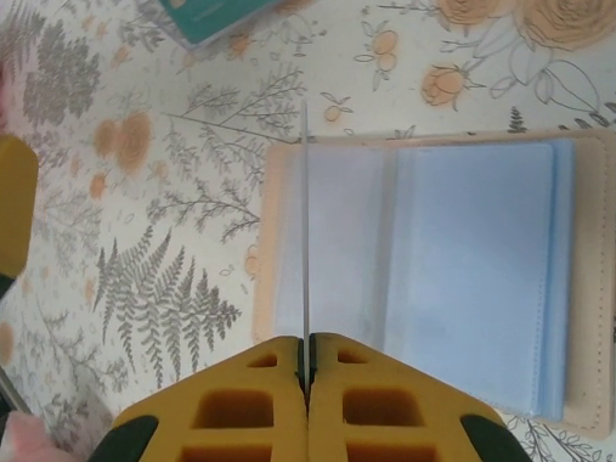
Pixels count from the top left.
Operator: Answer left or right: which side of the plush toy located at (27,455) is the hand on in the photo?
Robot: right
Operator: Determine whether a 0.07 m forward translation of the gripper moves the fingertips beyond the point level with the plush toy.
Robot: no
